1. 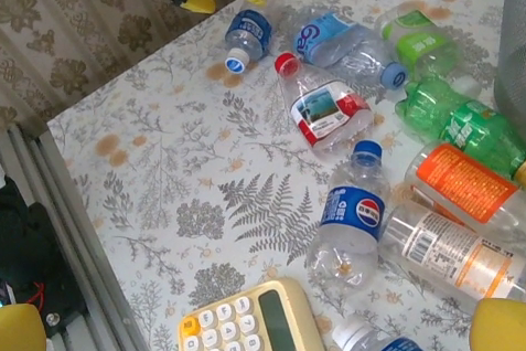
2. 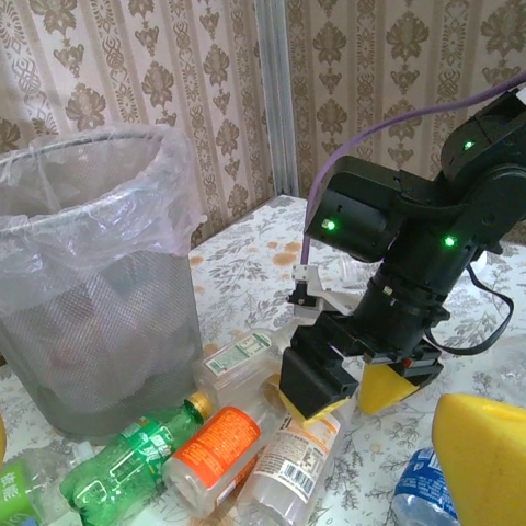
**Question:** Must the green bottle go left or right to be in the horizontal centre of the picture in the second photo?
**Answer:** Right

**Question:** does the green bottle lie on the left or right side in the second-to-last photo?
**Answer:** Right

